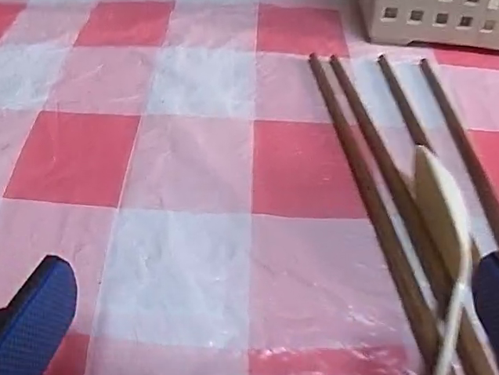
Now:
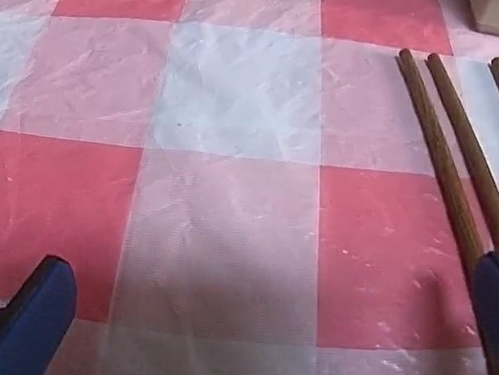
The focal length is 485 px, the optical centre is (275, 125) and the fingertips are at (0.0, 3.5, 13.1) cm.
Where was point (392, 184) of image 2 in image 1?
[302, 129]
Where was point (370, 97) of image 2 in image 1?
[288, 82]
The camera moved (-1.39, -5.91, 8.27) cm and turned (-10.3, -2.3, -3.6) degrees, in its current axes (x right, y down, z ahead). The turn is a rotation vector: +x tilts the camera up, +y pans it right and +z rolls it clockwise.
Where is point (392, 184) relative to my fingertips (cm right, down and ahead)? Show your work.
Match in image 1: (302, 129)
Lens distortion: small
With the camera's turn undone = (302, 129) rotated by (10.3, 2.3, 3.6) degrees = (325, 43)
Disparity in y = 43 - 184 = -141 px
Pixels from centre = 43 - 125 = -82 px
Depth = (focal length * move down - pixels from centre * move ahead) / disparity = (485 * (-5.91) - (-82) * 8.27) / (-141) = (-2866.35 - (-678.14)) / (-141) = -2188.21 / (-141) = 15.5 cm
Right of the camera = (x - centre x) * depth / focal length = (392 - 275) * 15.5 / 485 = 3.7 cm
Down from the camera = (y - centre y) * depth / focal length = (184 - 125) * 15.5 / 485 = 1.9 cm
Offset = (right, down, depth) - fingertips = (3.7, 1.9, 15.5) - (0.0, 3.5, 13.1) = (3.7, -1.6, 2.4) cm
Would closing now pinch that exact spot? no
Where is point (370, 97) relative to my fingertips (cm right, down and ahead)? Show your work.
Match in image 1: (288, 82)
Lens distortion: small
With the camera's turn undone = (288, 82) rotated by (10.3, 2.3, 3.6) degrees = (314, -7)
Disparity in y = -7 - 97 = -104 px
Pixels from centre = -7 - 125 = -132 px
Depth = (focal length * move down - pixels from centre * move ahead) / disparity = (485 * (-5.91) - (-132) * 8.27) / (-104) = (-2866.35 - (-1091.64)) / (-104) = -1774.71 / (-104) = 17.1 cm
Right of the camera = (x - centre x) * depth / focal length = (370 - 275) * 17.1 / 485 = 3.3 cm
Down from the camera = (y - centre y) * depth / focal length = (97 - 125) * 17.1 / 485 = -1.0 cm
Offset = (right, down, depth) - fingertips = (3.3, -1.0, 17.1) - (0.0, 3.5, 13.1) = (3.3, -4.5, 4.0) cm
Would closing now pinch that exact spot? no
